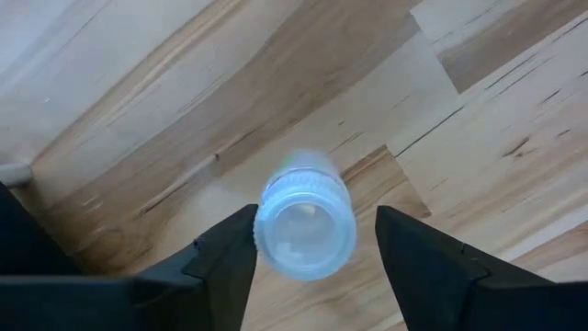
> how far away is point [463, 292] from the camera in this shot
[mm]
62 mm.
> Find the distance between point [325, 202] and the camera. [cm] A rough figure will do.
Roughly 9 cm from the viewpoint.
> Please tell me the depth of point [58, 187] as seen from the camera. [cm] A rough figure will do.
Looks like 16 cm.
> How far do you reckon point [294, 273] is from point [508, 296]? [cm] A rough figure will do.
About 6 cm apart.
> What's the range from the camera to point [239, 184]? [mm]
Maybe 153 mm.
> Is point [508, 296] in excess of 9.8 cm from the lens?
No
